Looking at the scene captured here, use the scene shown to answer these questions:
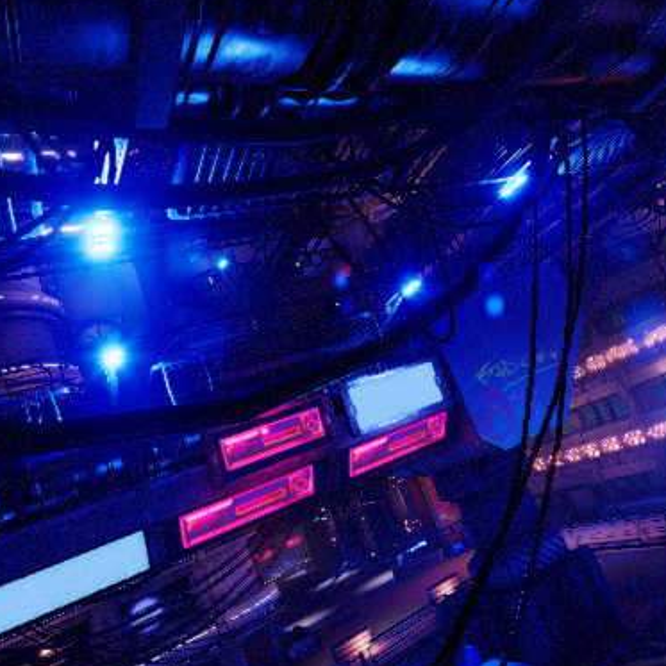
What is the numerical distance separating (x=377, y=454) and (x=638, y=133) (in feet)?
43.3

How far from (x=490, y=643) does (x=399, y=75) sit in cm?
2395

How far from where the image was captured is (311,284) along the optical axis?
5364cm

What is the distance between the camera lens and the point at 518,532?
2157 centimetres

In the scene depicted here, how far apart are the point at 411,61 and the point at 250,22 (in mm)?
972

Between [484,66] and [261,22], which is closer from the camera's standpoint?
[261,22]

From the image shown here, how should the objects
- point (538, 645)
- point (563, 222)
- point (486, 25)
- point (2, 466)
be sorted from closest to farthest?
1. point (486, 25)
2. point (2, 466)
3. point (538, 645)
4. point (563, 222)

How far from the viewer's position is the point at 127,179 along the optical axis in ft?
76.4

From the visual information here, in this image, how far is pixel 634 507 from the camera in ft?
108

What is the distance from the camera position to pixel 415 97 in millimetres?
3809

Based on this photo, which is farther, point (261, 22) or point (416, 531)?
point (416, 531)

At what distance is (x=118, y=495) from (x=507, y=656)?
13891 millimetres

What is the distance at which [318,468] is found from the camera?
17.3 metres

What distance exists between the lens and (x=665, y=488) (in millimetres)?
31434

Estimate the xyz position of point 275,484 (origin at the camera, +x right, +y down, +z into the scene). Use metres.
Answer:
(-1.46, 4.18, 16.75)

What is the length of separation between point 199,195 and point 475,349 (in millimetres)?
18111

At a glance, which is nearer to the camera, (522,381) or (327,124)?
(327,124)

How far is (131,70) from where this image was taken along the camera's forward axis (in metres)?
2.29

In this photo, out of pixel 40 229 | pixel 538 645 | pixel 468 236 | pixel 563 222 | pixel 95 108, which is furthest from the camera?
pixel 468 236

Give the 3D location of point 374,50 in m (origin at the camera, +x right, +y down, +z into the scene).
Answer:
(0.21, -1.40, 2.72)

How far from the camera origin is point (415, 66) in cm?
297

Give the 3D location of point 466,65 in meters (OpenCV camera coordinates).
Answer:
(0.77, -1.54, 3.09)

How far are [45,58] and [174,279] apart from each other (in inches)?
2286
